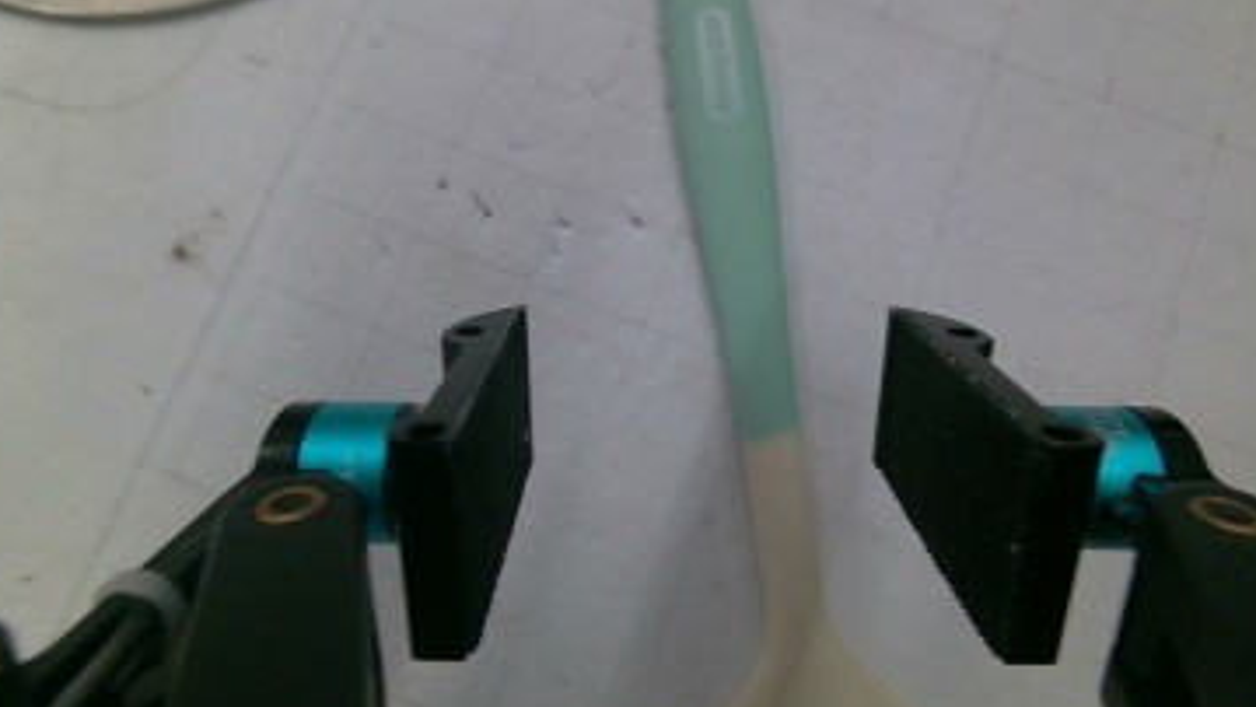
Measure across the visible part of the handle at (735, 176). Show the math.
True size ≈ 1.8 cm
Endpoints: (686, 183), (776, 172)
Size in the image = √((776 − 686)² + (183 − 172)²) = 91 px
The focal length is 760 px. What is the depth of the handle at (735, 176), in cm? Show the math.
Depth = focal length × true size / size in the image = 760 × 1.8 / 91 = 15.0 cm
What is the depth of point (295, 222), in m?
0.150
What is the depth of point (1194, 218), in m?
0.151
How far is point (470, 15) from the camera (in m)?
0.158
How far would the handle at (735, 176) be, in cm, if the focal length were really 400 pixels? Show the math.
Depth = focal length × true size / size in the image = 400 × 1.8 / 91 = 7.9 cm
